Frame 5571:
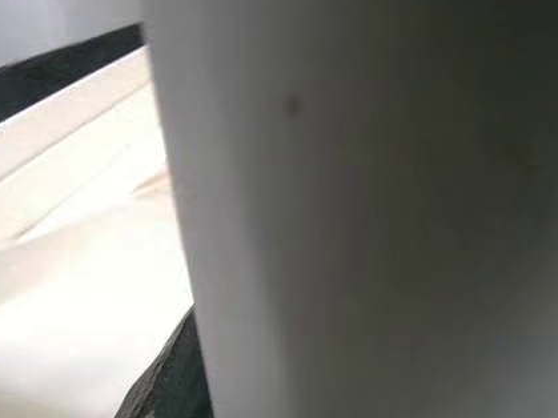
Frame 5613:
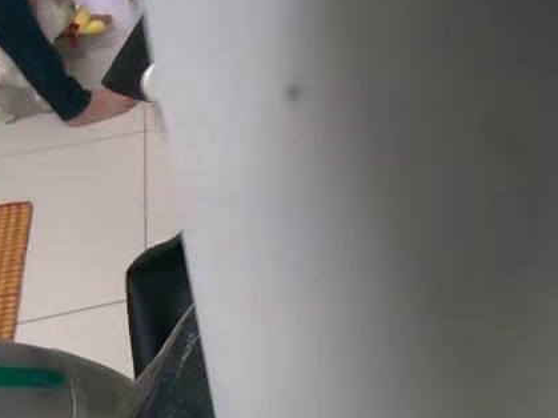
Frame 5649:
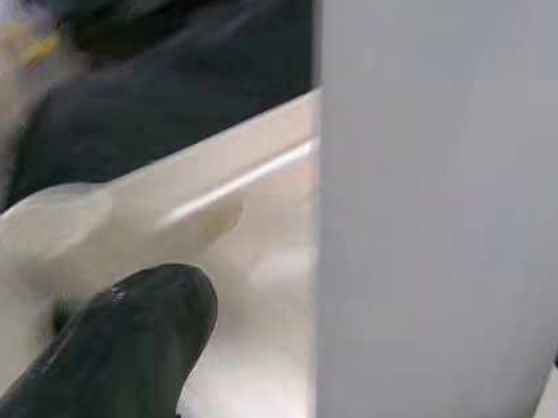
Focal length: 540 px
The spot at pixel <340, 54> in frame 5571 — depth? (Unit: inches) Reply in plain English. Somewhere near 1.6 inches.
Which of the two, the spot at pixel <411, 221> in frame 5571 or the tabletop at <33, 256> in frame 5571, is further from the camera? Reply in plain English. The tabletop at <33, 256> in frame 5571 lies farther out.
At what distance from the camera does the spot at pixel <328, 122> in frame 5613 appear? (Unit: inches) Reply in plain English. Close to 1.7 inches.
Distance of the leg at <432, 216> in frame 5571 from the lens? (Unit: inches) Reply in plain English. It's roughly 1.8 inches from the lens.
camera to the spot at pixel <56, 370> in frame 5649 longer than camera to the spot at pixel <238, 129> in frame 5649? no
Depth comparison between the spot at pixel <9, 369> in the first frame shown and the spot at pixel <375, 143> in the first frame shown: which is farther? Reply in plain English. The spot at pixel <9, 369> in the first frame shown is deeper.
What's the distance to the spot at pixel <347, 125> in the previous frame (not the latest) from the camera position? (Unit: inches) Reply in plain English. It's 1.7 inches away.
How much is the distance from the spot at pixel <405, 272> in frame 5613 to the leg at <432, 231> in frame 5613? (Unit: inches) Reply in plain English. My estimate is 0.2 inches.
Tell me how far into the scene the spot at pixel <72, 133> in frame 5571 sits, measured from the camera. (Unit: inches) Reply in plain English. Depth: 13.8 inches.
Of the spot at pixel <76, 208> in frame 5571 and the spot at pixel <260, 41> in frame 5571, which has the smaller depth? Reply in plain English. Looks like the spot at pixel <260, 41> in frame 5571.
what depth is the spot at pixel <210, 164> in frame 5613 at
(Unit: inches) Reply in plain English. Maybe 2.0 inches.
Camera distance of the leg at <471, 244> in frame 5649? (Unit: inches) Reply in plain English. Maybe 2.5 inches.
